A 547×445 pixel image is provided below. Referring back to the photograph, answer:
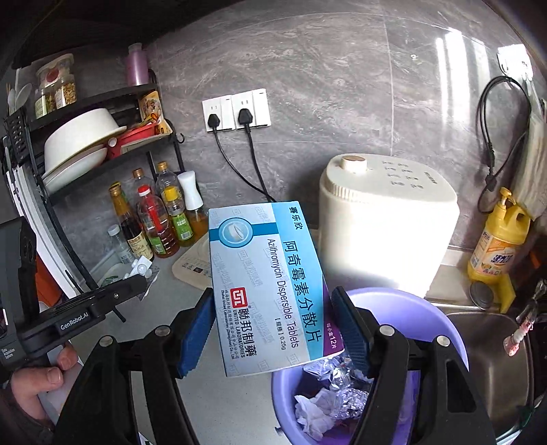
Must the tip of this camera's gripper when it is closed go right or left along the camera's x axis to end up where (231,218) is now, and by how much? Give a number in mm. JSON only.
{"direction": "left", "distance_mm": 27}

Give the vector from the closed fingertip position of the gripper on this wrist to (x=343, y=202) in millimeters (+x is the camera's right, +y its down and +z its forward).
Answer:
(77, -72, 96)

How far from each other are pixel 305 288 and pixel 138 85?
0.64 m

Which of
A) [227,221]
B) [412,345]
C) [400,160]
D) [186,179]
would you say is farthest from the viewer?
[186,179]

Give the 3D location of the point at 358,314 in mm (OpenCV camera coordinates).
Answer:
(37, 34, 82)

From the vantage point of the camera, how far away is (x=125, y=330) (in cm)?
35.9

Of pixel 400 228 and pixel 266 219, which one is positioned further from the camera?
pixel 400 228

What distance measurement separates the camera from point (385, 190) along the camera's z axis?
0.683 feet

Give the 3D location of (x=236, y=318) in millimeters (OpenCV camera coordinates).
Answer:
(-19, 42, 99)

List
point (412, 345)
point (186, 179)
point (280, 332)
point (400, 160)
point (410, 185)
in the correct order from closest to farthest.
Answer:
point (412, 345) < point (280, 332) < point (410, 185) < point (400, 160) < point (186, 179)

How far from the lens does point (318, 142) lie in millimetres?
408

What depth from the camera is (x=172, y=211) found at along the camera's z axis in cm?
54.3

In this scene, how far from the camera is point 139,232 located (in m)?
0.51

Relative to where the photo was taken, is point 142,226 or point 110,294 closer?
point 110,294

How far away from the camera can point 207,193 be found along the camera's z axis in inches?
23.98

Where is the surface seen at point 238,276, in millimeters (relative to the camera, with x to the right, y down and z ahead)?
(-18, 22, 110)

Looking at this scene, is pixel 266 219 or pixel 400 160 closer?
pixel 266 219

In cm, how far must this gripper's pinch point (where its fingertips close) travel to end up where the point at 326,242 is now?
16.8

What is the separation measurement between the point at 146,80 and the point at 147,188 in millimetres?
319

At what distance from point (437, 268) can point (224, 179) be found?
534mm

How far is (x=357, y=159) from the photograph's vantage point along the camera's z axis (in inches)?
10.73

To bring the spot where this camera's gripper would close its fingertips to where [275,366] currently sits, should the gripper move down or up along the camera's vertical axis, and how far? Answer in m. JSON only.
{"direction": "down", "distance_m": 0.027}

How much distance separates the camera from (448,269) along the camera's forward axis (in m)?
0.39

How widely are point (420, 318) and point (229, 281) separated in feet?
0.70

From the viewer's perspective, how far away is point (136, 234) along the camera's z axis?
498mm

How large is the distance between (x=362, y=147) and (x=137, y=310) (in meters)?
0.63

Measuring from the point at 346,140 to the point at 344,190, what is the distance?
22.8 cm
